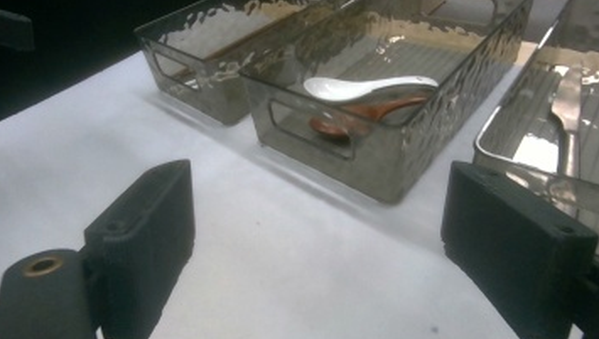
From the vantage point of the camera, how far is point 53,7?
20.81 inches

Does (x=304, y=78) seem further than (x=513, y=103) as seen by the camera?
Yes

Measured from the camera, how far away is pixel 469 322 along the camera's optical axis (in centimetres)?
21.2

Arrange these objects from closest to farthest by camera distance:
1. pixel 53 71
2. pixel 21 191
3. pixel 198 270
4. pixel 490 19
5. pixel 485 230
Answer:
1. pixel 485 230
2. pixel 198 270
3. pixel 21 191
4. pixel 490 19
5. pixel 53 71

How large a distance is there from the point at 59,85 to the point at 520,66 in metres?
0.646

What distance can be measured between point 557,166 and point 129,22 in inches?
25.79

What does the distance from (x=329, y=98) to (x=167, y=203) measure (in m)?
0.298

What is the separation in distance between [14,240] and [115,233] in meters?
0.324

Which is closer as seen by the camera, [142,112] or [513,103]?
[513,103]

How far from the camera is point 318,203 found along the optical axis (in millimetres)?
290

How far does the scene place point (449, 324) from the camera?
0.213 meters

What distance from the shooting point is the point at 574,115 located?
1.047 ft

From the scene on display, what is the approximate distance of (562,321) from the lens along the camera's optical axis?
0.071 metres

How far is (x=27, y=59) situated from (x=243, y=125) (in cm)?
40.1

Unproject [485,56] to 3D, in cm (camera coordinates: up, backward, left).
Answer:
(9.2, -30.0, -15.0)

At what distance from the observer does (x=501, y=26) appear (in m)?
0.305

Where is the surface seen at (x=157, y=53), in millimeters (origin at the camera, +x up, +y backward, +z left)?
(126, -387, 154)

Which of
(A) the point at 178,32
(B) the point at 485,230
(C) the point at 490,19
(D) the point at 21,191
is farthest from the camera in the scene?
(A) the point at 178,32

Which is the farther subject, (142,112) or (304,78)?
(142,112)

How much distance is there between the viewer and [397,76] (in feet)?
1.311

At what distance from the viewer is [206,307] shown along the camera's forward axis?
0.785 ft

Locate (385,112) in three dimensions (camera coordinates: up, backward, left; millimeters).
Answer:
(53, -339, -79)

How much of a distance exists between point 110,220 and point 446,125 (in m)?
0.274
